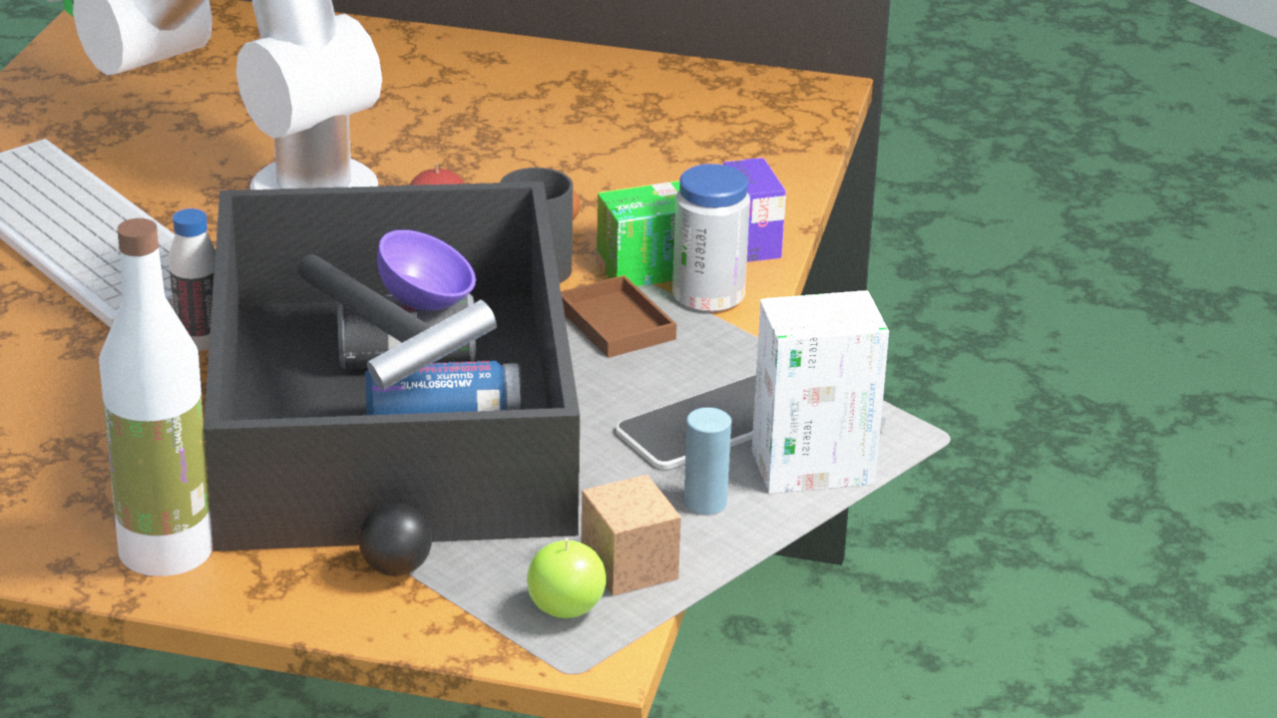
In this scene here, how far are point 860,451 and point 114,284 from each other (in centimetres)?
74.2

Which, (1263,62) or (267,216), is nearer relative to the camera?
(267,216)

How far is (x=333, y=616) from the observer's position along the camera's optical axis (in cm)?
206.1

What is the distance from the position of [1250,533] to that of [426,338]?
5.103 ft

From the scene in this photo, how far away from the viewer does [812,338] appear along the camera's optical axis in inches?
84.33

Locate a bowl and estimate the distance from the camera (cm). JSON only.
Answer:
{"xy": [423, 270], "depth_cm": 235.7}

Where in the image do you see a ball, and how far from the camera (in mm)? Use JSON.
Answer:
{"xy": [395, 539], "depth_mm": 2070}

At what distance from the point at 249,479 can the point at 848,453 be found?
19.90 inches

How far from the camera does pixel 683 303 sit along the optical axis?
8.105ft

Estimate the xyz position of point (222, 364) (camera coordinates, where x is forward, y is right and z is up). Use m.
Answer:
(2.159, -0.345, -0.005)

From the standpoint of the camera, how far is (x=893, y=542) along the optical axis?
3313 mm

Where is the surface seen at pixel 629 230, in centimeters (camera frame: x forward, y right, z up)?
(247.3, -0.9, 12.2)

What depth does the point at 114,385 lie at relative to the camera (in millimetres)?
2012

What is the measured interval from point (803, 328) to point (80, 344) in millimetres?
696

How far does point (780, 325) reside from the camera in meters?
2.15

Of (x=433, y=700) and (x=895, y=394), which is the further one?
(x=895, y=394)

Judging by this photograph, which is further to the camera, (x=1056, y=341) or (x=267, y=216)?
(x=1056, y=341)

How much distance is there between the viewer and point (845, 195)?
299.7 centimetres

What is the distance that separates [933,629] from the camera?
316.3 centimetres
